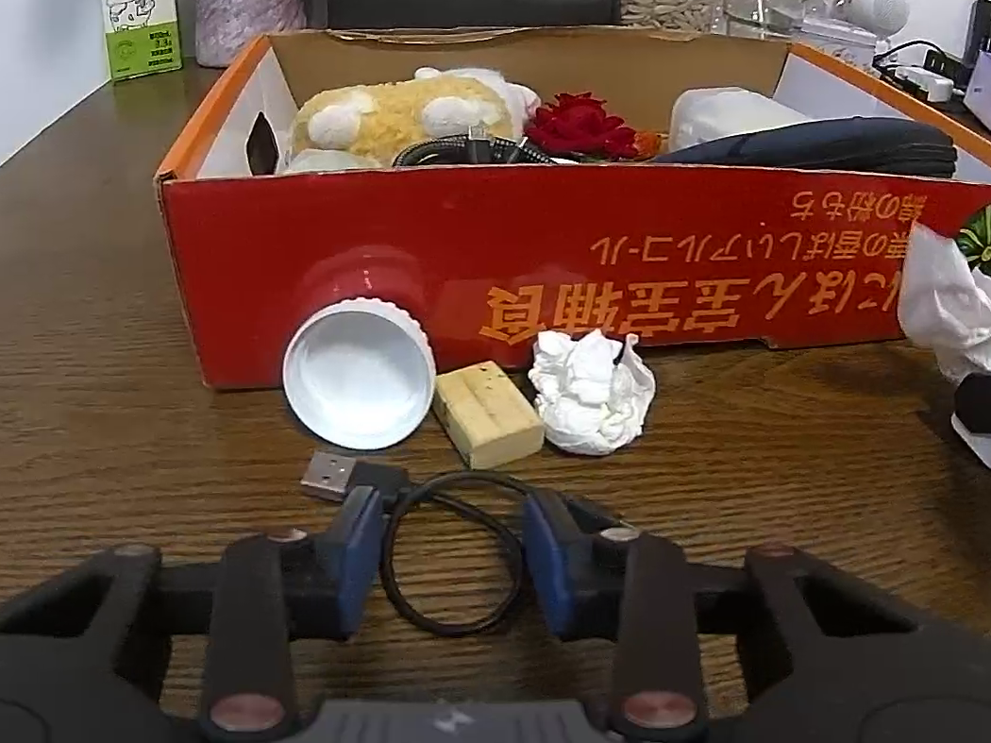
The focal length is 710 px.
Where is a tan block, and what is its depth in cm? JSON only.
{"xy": [489, 415], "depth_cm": 19.1}
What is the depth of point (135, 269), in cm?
28.4
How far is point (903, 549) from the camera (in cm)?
16.0
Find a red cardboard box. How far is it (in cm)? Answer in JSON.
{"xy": [651, 267], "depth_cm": 20.2}
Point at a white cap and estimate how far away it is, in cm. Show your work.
Position in the image: (359, 376)
Edge pixels: (330, 305), (389, 447)
Span in the image = sqrt((389 - 330)^2 + (447 - 305)^2) = 154 px
Physical span: about 4.3 cm
Depth = focal length * physical span / span in the image = 710 * 4.3 / 154 = 19.8 cm
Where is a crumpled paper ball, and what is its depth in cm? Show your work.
Position in the image: (590, 395)
Edge pixels: (592, 330), (592, 456)
Span in the image = 456 - 330 = 126 px
Physical span: about 3.6 cm
Depth = focal length * physical span / span in the image = 710 * 3.6 / 126 = 20.3 cm
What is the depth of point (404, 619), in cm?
15.2
